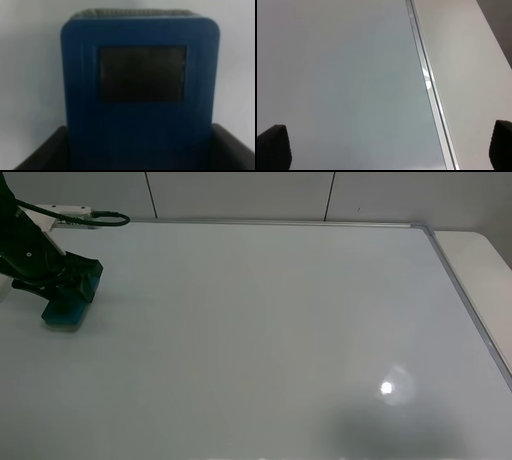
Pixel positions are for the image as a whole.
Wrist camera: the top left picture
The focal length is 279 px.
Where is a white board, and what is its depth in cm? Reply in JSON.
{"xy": [18, 63], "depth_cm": 12.8}
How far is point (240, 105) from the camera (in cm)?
13.5
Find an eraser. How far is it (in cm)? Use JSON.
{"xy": [139, 73], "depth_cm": 9.2}
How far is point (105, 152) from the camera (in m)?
0.098
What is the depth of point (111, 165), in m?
0.100
